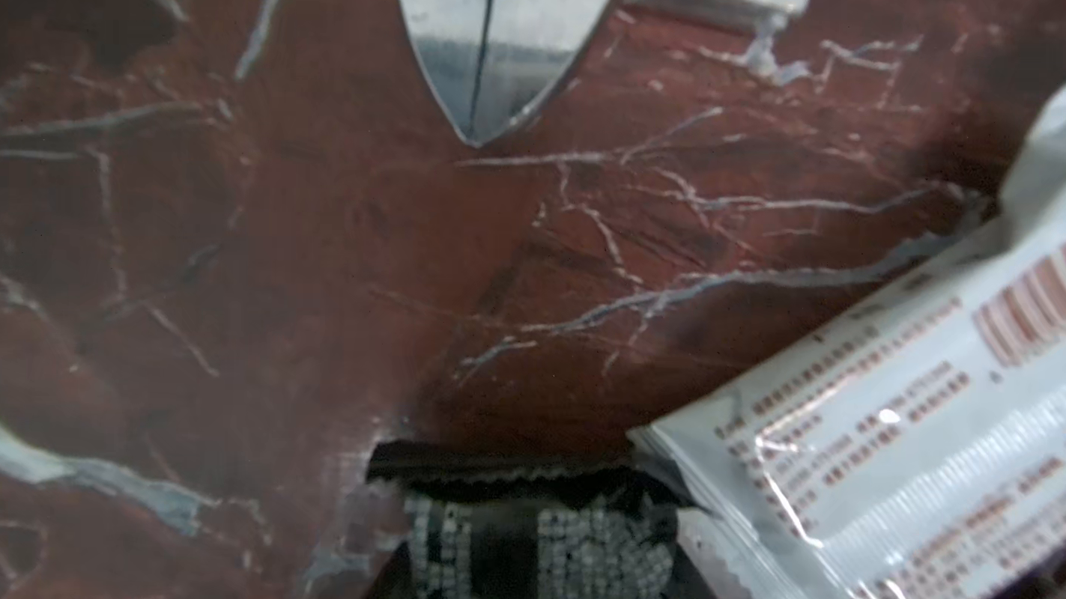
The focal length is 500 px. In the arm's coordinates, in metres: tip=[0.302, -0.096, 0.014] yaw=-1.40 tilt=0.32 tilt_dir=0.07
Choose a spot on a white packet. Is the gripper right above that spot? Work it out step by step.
White packet: pixel (905, 450)
Spot straight below the gripper: (534, 560)
Gap right in the picture ≈ 0.056 m
Gap up in the picture ≈ 0.028 m
Picture right, in the arm's axes = (cos(yaw), sin(yaw)) = (cos(-1.40), sin(-1.40)) = (0.170, -0.985)
Picture up, in the arm's axes = (-sin(yaw), cos(yaw)) = (0.985, 0.170)
Move = gap right × picture right + gap up × picture up = 0.056 × (0.170, -0.985) + 0.028 × (0.985, 0.170) = (0.037, -0.050) m
New position = tip + move = (0.302, -0.096) + (0.037, -0.050) = (0.339, -0.146) m
Length of the move = √(0.037² + (-0.050)²) = 0.062 m
Lined up (within 0.02 m)? 0.062 ≥ 0.02, so no
